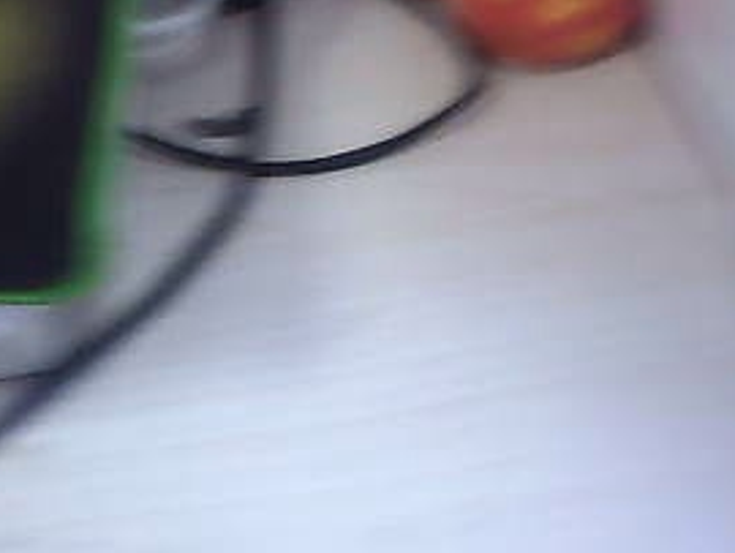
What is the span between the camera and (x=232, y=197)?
406 millimetres

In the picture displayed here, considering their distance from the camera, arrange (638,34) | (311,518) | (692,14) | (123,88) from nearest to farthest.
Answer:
(311,518), (123,88), (692,14), (638,34)

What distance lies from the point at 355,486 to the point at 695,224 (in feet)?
0.441

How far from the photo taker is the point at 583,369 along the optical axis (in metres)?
0.327

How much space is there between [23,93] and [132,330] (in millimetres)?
75

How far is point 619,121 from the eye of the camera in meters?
0.415

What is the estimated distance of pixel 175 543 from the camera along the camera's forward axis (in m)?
0.296

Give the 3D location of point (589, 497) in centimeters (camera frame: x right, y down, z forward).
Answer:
(5.1, 5.0, 29.4)

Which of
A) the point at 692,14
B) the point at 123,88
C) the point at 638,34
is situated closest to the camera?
the point at 123,88

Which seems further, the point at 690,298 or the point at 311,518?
the point at 690,298

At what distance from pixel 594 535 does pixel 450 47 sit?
0.768 feet

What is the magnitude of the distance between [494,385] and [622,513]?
5.1 cm

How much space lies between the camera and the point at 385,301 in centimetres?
35.6

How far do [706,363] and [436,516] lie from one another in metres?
0.083

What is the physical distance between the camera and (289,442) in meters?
0.317

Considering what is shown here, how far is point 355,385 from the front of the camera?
330 mm

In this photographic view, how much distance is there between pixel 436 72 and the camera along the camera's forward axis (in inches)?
17.95

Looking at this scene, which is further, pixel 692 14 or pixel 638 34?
pixel 638 34

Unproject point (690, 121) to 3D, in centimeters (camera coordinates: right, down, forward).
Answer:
(10.4, -5.0, 40.9)

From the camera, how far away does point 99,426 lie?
329 millimetres

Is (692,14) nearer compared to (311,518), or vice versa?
(311,518)

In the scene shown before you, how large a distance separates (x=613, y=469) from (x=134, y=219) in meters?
0.181

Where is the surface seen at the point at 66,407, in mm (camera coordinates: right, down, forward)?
(-82, 36, 336)
